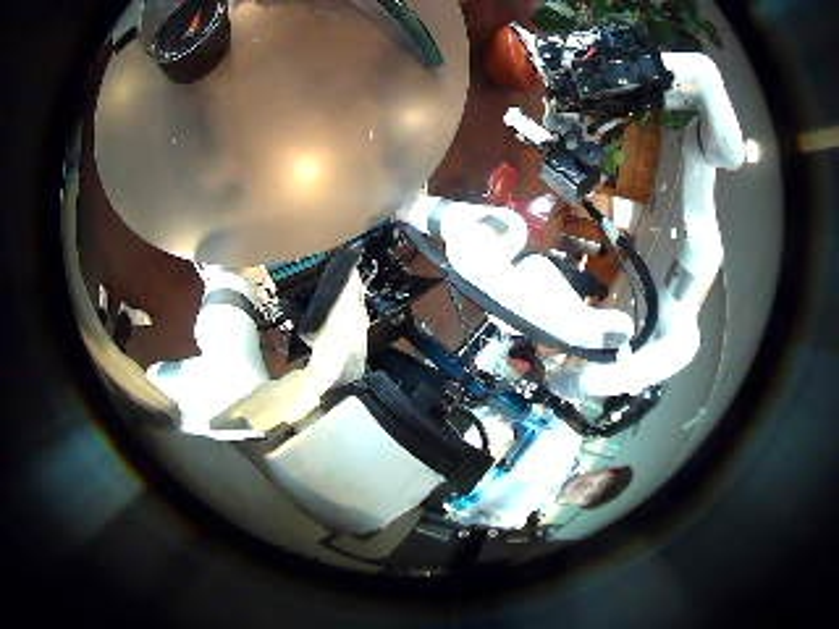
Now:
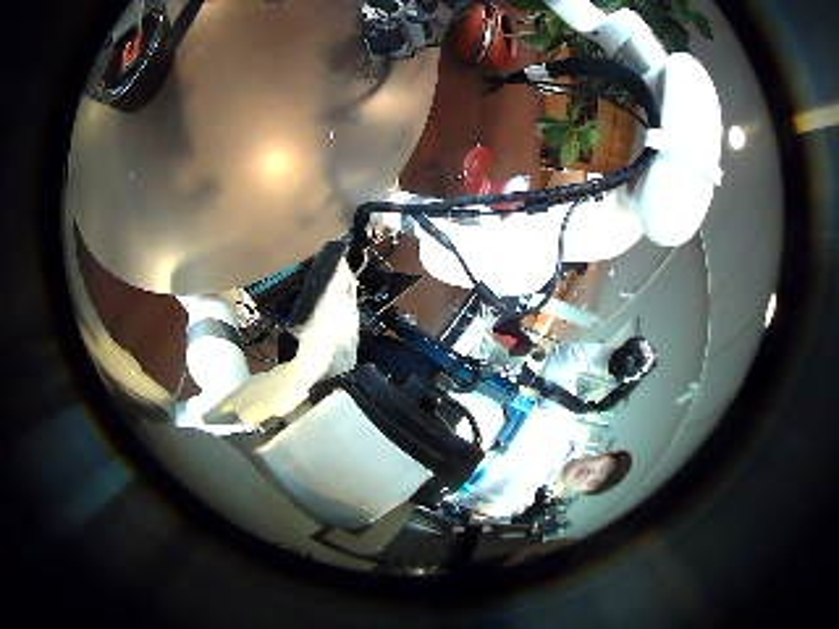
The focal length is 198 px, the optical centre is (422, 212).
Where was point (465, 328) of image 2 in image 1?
[480, 348]
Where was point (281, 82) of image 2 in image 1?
[329, 81]
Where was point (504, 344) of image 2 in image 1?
[518, 370]
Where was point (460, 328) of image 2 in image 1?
[475, 348]
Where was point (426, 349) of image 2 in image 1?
[440, 360]
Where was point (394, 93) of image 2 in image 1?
[428, 102]
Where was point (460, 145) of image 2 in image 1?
[484, 166]
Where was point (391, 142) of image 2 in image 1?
[424, 147]
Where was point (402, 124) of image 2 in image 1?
[434, 131]
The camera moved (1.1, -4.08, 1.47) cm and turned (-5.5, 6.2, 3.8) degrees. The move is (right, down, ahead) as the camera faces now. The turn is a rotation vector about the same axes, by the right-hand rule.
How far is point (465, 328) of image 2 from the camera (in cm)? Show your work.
Match in image 1: (480, 348)
Lens distortion: too large to triangulate
Estimated depth ≈ 297.2 cm
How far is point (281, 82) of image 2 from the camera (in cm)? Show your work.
Match in image 1: (329, 81)
Lens distortion: too large to triangulate
Estimated depth ≈ 22.4 cm
